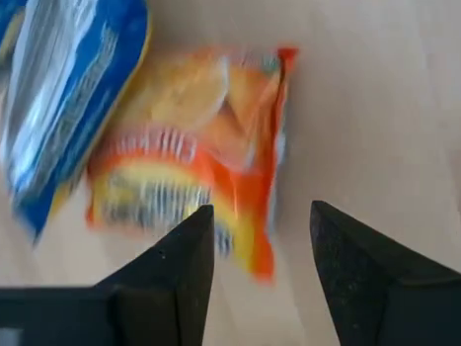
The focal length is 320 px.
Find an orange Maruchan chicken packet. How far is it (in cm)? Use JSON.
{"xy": [187, 153], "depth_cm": 15.2}
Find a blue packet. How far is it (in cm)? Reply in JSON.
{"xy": [84, 34], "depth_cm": 14.2}
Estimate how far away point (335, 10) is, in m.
0.158
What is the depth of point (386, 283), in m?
0.061
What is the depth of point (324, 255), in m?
0.091
